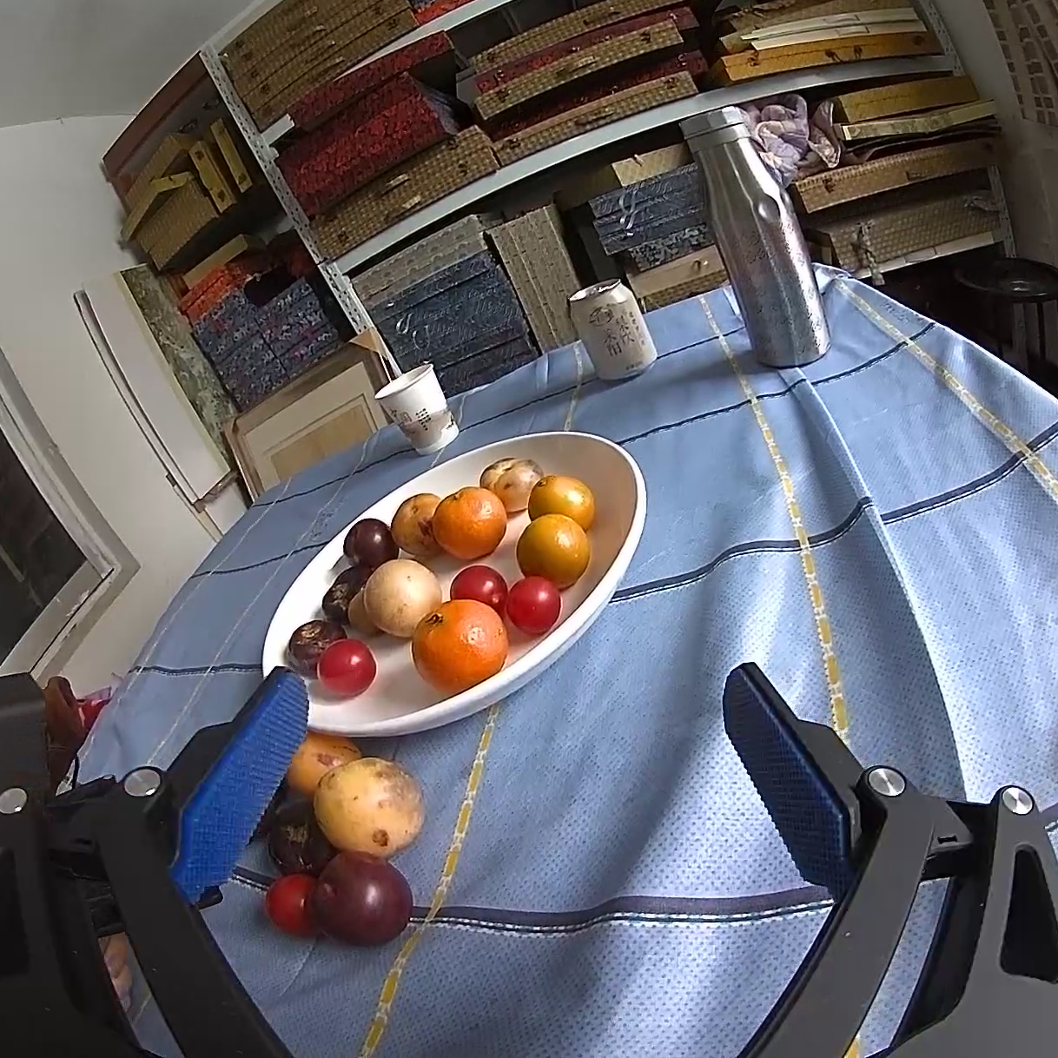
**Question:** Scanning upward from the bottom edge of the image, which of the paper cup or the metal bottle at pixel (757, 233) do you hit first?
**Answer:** the paper cup

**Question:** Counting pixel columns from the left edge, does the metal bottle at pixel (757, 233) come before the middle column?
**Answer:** no

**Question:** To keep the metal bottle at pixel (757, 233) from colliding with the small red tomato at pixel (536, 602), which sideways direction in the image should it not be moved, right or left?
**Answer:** left

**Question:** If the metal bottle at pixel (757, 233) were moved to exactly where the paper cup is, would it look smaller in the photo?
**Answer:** yes

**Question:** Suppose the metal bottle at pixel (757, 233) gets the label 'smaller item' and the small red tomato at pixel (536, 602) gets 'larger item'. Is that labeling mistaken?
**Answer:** yes

